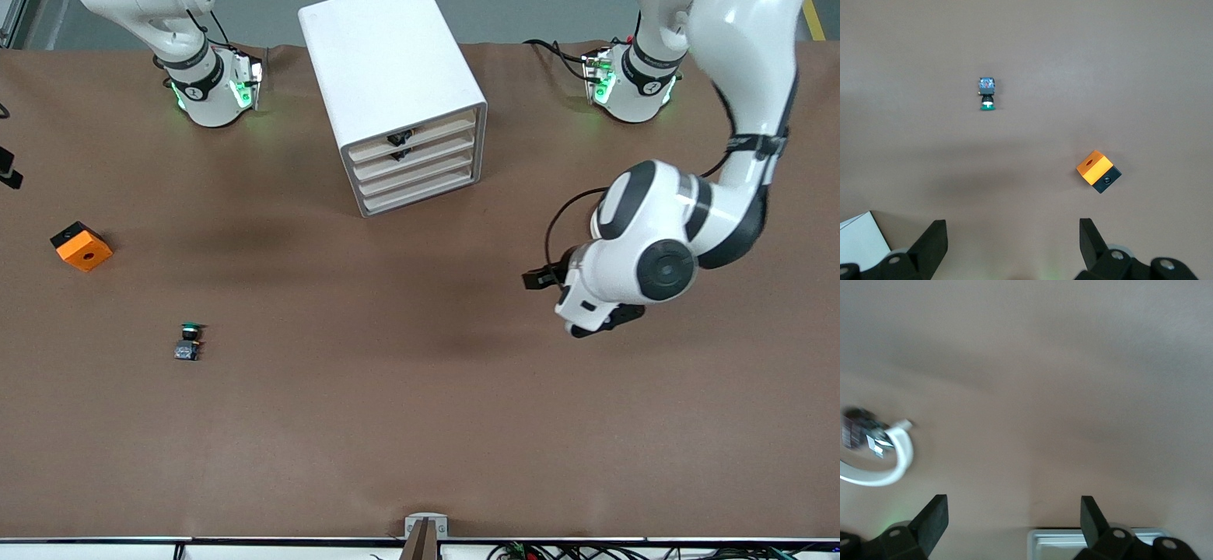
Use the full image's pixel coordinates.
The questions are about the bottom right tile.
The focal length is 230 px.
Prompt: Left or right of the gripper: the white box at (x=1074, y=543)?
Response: Right.

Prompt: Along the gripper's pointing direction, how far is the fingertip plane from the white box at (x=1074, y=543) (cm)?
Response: ~27.6 centimetres.

